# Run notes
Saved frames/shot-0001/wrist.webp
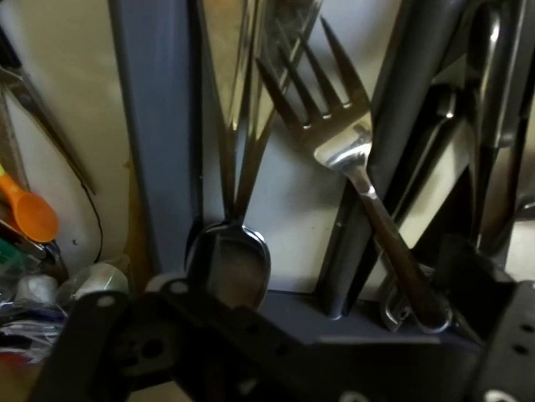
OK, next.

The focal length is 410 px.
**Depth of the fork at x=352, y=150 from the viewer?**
Around 0.206 metres.

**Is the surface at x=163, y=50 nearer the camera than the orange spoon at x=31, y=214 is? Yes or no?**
Yes.

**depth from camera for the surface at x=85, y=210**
Around 0.272 metres.

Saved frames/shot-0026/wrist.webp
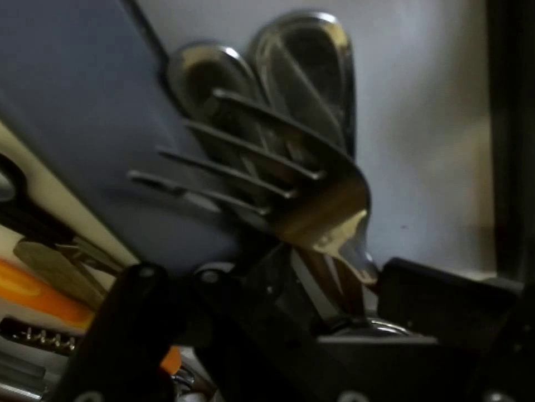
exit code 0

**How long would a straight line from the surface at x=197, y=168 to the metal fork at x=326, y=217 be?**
They're about 0.042 metres apart.

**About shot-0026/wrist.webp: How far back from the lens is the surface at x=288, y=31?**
Around 0.105 metres.

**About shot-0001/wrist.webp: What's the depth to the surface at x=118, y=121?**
I'd say 0.224 metres.

